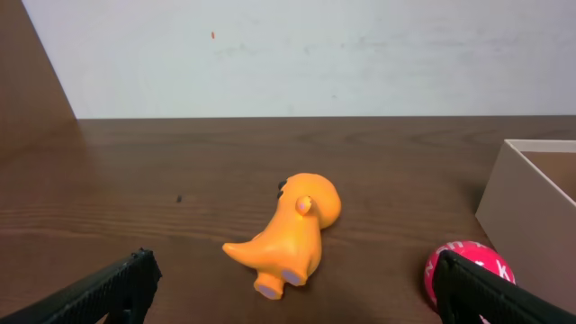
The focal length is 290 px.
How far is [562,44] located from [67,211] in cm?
81.0

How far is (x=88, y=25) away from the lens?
1.826 ft

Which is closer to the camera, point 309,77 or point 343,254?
point 343,254

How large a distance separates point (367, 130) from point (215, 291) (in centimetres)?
39.5

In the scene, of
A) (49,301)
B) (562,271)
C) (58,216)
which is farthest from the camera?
(58,216)

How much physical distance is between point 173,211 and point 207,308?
0.506 ft

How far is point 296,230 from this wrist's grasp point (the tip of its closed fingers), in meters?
0.161

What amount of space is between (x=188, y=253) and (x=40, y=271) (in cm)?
15.1

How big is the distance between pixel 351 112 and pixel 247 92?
0.217 meters

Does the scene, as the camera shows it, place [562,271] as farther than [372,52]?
No

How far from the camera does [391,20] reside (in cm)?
49.8

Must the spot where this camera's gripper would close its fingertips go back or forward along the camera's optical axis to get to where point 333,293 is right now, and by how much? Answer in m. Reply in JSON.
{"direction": "forward", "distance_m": 0.173}

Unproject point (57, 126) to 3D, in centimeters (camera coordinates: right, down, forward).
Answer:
(-51.2, -8.0, 63.7)

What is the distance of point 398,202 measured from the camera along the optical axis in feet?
1.226

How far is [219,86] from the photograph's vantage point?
59.7 cm

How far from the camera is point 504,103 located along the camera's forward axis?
0.556 meters

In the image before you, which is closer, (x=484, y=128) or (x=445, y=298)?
(x=445, y=298)

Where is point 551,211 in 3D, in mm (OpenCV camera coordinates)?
(213, 39, 235)

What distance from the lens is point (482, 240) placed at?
315mm

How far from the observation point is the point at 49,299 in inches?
2.49

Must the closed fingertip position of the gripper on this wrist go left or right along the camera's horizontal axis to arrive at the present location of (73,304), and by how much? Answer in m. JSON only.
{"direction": "left", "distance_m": 0.047}

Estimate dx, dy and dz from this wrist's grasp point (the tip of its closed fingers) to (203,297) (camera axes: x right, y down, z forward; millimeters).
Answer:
(-79, 91, 175)

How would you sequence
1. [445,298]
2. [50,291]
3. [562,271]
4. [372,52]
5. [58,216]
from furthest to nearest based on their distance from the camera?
[372,52]
[58,216]
[50,291]
[562,271]
[445,298]

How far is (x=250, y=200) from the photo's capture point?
1.279ft

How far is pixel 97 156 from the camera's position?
51.1 centimetres

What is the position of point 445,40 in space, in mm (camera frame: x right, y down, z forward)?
(273, -215, 506)

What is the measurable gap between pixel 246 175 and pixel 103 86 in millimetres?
422
